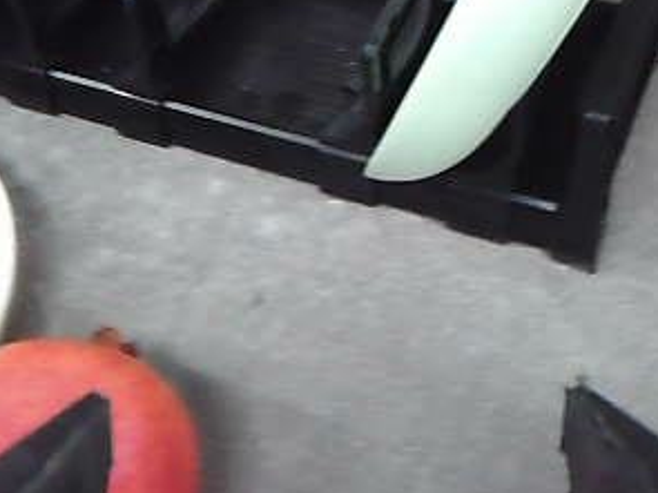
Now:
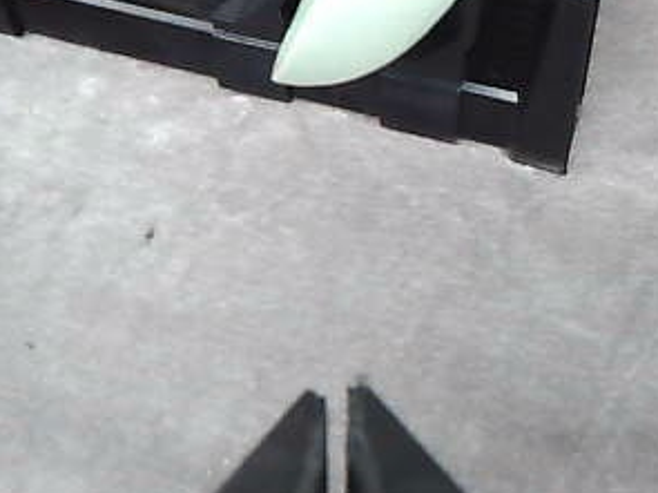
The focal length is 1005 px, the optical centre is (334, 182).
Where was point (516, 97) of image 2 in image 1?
[553, 207]
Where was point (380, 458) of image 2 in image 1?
on the gripper
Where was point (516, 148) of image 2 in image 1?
[554, 250]
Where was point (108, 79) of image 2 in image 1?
[232, 182]
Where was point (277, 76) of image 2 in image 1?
[365, 174]
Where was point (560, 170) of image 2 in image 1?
[589, 270]
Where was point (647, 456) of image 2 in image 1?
out of view
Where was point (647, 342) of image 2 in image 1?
[655, 406]
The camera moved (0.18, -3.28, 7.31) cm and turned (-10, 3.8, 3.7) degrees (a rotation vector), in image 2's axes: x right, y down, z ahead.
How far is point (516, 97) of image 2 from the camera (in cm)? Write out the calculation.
In image 1: (553, 207)
Lens distortion: small
Corrected for the turn = (553, 207) rotated by (10, -3.8, -3.7) degrees = (482, 19)
Disparity in y = 19 - 97 = -78 px
Pixels from centre = 19 - 182 = -163 px
Depth = (focal length * move down - pixels from centre * move ahead) / disparity = (1005 * (-3.28) - (-163) * 7.31) / (-78) = (-3296.4 - (-1191.53)) / (-78) = -2104.87 / (-78) = 27.0 cm
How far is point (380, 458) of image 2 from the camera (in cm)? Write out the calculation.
In image 1: it moves with the camera, so can't triangulate
Depth ≈ 10.4 cm
